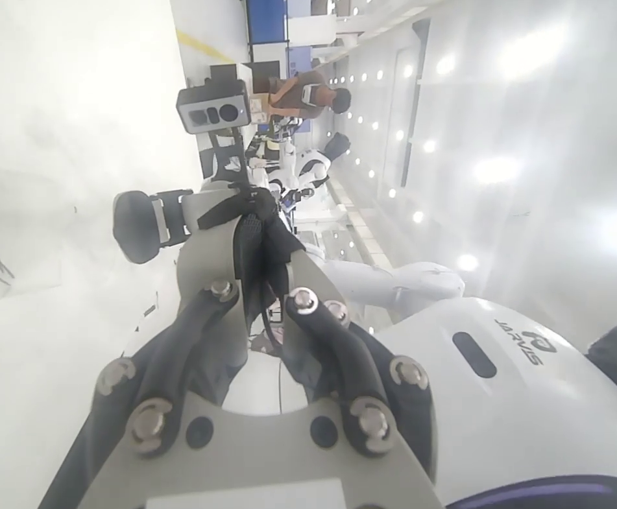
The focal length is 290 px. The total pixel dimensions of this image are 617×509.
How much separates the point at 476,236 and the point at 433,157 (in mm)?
1514

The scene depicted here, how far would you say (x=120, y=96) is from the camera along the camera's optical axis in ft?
1.233

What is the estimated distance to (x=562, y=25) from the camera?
3.300 metres

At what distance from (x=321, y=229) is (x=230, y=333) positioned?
19.494ft

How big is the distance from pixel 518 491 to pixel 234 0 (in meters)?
6.032

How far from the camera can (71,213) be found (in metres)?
0.288

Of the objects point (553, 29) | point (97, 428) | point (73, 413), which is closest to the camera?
point (97, 428)

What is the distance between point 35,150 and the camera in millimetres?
238

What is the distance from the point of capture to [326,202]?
6.174m

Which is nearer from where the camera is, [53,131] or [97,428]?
[97,428]

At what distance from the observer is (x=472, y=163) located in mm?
4536

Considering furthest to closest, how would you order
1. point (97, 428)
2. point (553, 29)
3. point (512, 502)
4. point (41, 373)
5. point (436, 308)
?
point (553, 29), point (436, 308), point (512, 502), point (41, 373), point (97, 428)

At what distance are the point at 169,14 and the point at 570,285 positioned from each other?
460.7 centimetres

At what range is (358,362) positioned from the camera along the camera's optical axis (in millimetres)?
78

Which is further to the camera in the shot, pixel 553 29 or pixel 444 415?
pixel 553 29

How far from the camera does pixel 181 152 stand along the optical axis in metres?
0.623

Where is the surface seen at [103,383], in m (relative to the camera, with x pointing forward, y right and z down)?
(0.069, -0.051, 0.032)

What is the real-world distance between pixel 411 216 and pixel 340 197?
4.989ft

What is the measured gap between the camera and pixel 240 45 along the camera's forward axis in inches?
178.08

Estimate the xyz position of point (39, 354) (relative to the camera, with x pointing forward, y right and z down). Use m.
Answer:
(0.254, -0.258, 0.095)

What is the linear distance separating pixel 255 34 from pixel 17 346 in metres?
6.303

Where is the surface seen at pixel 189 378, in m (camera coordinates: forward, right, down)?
(0.073, -0.031, 0.031)

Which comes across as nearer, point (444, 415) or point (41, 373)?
point (41, 373)
